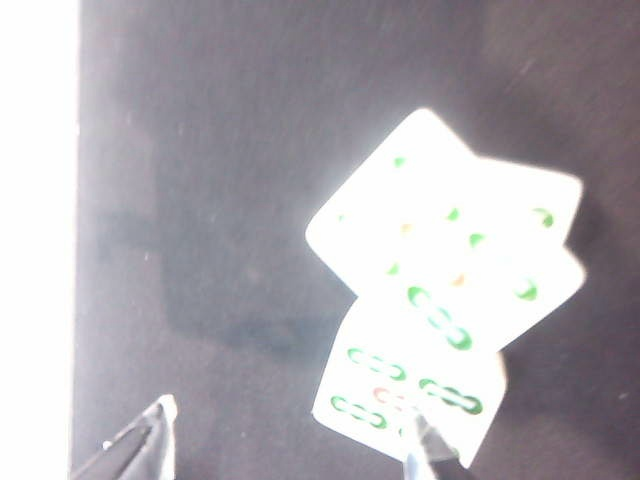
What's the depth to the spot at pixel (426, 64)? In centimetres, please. 12.3
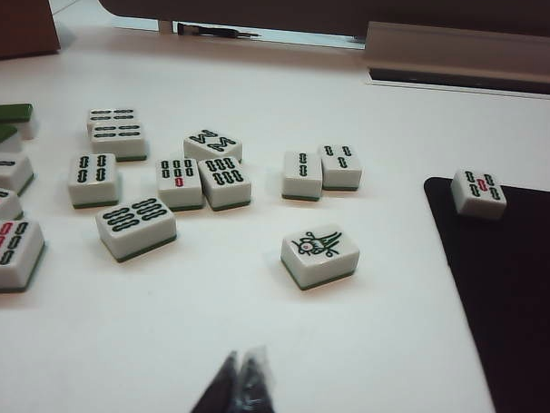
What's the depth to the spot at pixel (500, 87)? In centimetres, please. 60.7
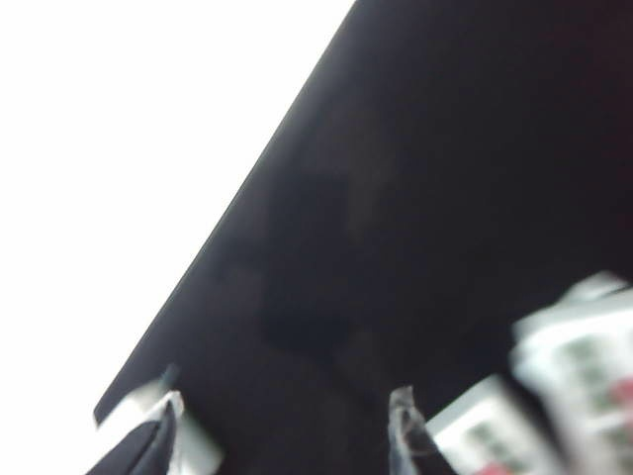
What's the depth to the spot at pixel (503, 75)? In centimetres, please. 14.0
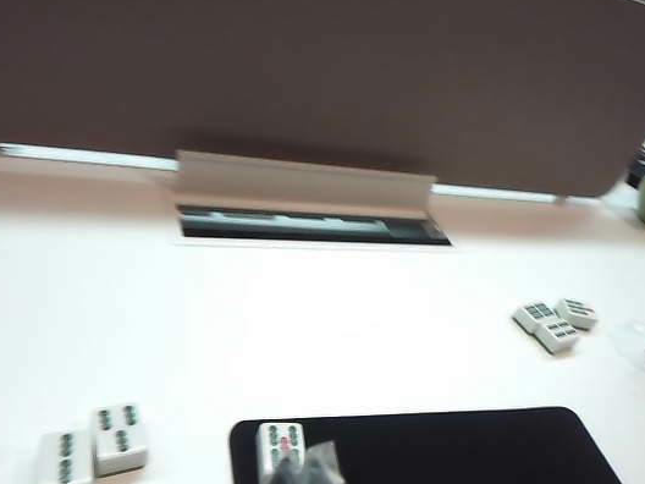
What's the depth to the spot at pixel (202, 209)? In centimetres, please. 69.5
